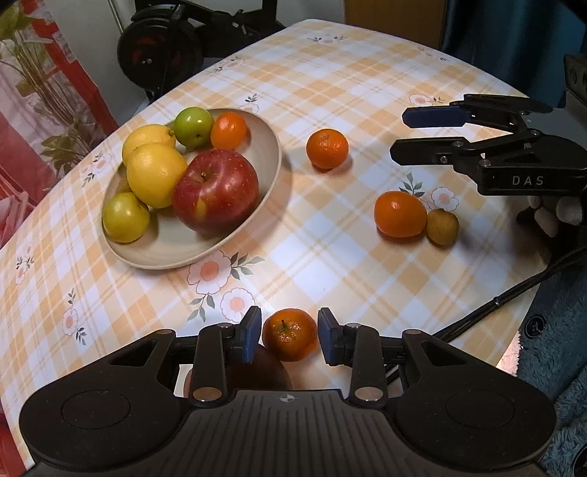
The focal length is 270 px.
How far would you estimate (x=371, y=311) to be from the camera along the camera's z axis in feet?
0.611

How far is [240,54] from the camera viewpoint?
1.321ft

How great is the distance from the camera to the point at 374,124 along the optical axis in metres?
0.265

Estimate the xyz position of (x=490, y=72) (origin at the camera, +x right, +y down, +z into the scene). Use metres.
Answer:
(0.490, -0.427, 0.417)

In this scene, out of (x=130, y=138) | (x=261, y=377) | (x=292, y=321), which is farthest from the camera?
(x=130, y=138)

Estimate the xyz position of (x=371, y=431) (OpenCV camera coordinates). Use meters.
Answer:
(0.018, 0.039, 0.047)

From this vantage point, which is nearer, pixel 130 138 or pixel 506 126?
pixel 506 126

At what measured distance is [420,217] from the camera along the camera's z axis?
187mm

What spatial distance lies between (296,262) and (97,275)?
0.676 feet

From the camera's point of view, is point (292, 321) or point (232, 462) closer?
point (232, 462)

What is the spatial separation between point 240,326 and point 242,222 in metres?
0.109

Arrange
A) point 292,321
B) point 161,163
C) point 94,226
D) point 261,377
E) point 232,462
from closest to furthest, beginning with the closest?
point 232,462, point 261,377, point 292,321, point 161,163, point 94,226

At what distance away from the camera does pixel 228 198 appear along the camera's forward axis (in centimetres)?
18.2

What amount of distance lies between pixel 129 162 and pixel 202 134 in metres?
0.085

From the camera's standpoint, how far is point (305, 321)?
0.524ft

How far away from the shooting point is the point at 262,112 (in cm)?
30.1

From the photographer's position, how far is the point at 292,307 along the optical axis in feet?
0.644

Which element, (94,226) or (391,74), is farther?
(391,74)

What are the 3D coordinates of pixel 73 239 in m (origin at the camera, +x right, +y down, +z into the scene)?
(-0.265, -0.012, 0.264)

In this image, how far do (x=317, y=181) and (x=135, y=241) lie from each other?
181mm

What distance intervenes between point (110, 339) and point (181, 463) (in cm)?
22.2

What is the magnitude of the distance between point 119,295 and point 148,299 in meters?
0.038

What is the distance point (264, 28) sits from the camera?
0.853 metres
